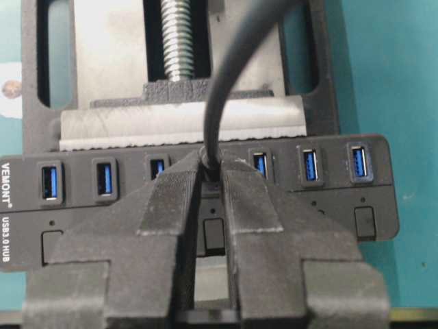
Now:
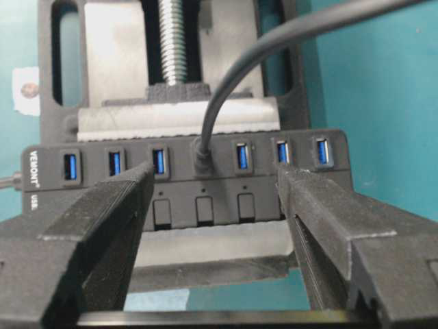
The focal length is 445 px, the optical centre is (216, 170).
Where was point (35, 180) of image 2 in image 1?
[8, 199]
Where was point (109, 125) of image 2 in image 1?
[98, 131]
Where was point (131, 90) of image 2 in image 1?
[127, 87]
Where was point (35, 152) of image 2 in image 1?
[7, 164]
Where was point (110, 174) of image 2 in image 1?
[99, 190]
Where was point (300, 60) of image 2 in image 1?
[327, 52]
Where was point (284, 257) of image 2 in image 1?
hidden
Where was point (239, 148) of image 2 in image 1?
[256, 158]
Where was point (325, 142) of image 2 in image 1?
[362, 150]
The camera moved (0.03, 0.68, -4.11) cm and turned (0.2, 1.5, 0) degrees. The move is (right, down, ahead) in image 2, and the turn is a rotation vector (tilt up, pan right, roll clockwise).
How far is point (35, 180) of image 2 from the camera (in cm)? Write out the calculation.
Same point in image 1: (8, 199)
Lens distortion: small
With the camera's turn undone = (8, 199) rotated by (-0.2, -1.5, 0) degrees = (-6, 201)
Parallax in x = -6 - 35 = -41 px
Pixels from centre = -6 - 216 = -222 px
Depth = (focal length * move right - pixels from centre * move ahead) / parallax = (445 * 0.03 - (-222) * (-4.11)) / (-41) = (13.35 - 912.42) / (-41) = -899.07 / (-41) = 21.9 cm
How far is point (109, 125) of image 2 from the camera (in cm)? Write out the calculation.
Same point in image 1: (98, 131)
Lens distortion: small
With the camera's turn undone = (98, 131) rotated by (-0.2, -1.5, 0) degrees = (85, 132)
Parallax in x = 85 - 109 = -24 px
Pixels from centre = 85 - 216 = -131 px
Depth = (focal length * move right - pixels from centre * move ahead) / parallax = (445 * 0.03 - (-131) * (-4.11)) / (-24) = (13.35 - 538.41) / (-24) = -525.06 / (-24) = 21.9 cm
